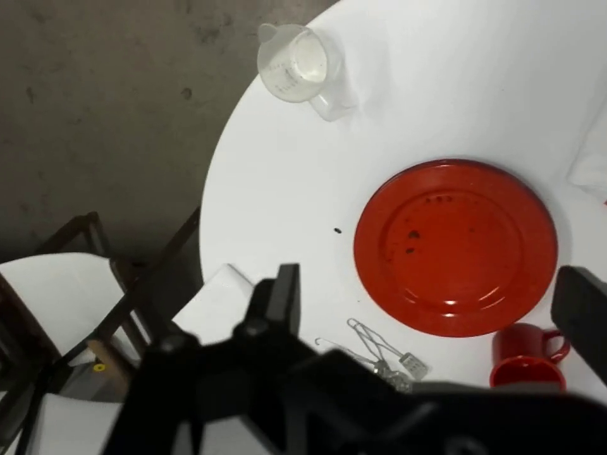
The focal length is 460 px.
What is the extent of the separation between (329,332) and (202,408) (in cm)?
68.2

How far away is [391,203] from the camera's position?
61.0cm

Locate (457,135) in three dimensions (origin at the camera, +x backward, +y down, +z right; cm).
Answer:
(-57.1, -11.6, 19.4)

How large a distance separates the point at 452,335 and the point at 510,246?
0.16m

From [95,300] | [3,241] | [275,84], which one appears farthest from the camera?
[3,241]

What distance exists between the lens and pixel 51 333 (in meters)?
1.53

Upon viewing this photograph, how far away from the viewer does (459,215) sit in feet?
1.95

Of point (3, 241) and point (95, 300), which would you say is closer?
point (95, 300)

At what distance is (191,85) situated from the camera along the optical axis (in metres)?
1.49

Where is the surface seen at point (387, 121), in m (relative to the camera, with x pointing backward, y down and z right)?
(-0.593, -0.137, 0.109)

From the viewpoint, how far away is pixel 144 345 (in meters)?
1.33

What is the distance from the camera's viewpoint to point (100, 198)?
1800 mm

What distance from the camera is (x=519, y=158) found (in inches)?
21.93

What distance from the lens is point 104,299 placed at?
139.1 cm

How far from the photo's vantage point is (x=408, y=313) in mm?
674

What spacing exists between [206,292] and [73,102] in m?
1.19

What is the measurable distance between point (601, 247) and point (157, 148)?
141.1 centimetres

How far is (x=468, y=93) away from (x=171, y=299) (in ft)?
5.21

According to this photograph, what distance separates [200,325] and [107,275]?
628 mm

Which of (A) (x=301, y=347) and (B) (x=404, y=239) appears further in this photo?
(B) (x=404, y=239)

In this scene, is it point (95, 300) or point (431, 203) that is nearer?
point (431, 203)

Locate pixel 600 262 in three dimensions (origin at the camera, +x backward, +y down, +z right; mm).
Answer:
(-577, 46, 387)

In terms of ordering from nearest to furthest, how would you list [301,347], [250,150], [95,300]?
1. [301,347]
2. [250,150]
3. [95,300]
